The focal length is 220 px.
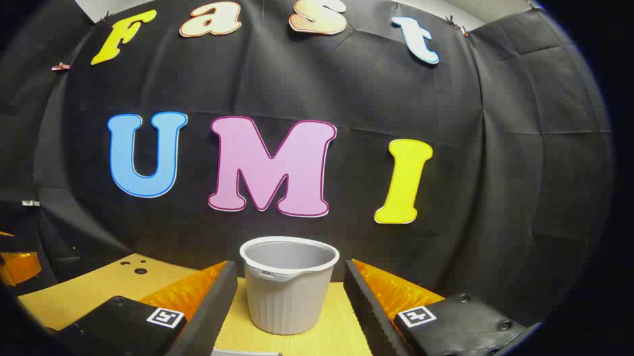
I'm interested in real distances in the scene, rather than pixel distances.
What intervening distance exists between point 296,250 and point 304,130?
0.375 m

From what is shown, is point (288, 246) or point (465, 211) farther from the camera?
point (465, 211)

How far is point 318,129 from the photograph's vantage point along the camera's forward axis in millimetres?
608

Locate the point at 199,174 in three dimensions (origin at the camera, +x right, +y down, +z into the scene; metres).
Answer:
(-0.352, -0.009, 0.583)

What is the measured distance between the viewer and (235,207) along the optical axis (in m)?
0.616

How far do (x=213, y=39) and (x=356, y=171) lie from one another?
2.283 feet

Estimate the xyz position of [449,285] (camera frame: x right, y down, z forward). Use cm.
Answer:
(58.7, 51.6, 69.2)

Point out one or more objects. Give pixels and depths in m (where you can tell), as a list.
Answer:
- bin [289, 292]: 0.368 m
- desktop [96, 293]

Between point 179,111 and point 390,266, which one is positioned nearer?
point 179,111

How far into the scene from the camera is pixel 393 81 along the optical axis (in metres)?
0.652

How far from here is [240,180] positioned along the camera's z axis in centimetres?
61.1

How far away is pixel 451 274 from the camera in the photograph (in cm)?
71.0

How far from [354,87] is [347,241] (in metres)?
0.560

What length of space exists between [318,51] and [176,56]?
49.3cm

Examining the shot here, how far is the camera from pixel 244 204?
621mm

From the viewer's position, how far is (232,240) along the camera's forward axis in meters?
0.640

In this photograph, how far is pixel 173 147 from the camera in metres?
0.547
